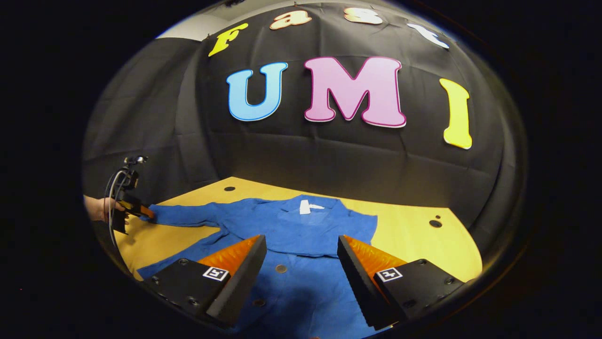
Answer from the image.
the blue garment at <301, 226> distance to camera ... 37.9 cm
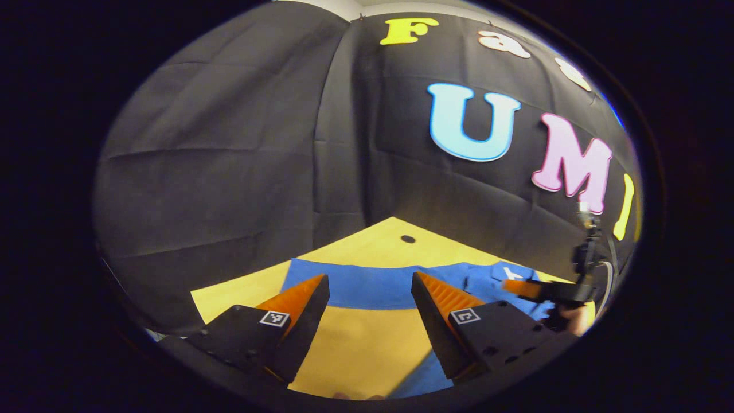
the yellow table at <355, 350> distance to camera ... 19.8 cm
